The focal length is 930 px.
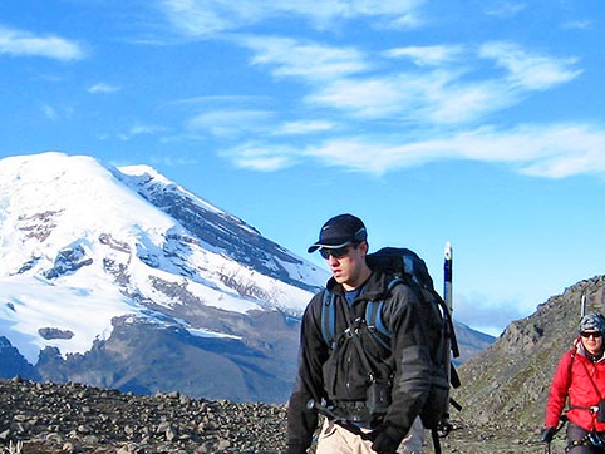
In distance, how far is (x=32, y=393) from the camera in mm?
25480

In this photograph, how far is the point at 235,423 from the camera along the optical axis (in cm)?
2613

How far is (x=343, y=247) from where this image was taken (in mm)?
7201

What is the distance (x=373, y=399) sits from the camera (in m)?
7.11

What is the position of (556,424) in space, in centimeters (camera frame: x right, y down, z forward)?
(300, 233, 1079)

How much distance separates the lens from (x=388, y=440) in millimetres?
6716

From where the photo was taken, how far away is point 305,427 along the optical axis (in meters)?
7.51

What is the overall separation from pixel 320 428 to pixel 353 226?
180cm

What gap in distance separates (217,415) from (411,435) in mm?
20680

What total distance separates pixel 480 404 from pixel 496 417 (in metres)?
3.24

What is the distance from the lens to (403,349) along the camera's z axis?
6.97 meters

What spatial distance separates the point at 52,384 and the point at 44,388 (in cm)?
139

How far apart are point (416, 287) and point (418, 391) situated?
0.91 meters

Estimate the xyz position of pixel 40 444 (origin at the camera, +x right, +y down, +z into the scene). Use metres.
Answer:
(-5.17, 4.31, 18.33)

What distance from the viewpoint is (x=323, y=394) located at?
7620 mm

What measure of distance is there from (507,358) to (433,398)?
62227 mm

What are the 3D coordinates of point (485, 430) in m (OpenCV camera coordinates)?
(6.96, 7.77, 34.90)

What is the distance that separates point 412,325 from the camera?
6.99 meters
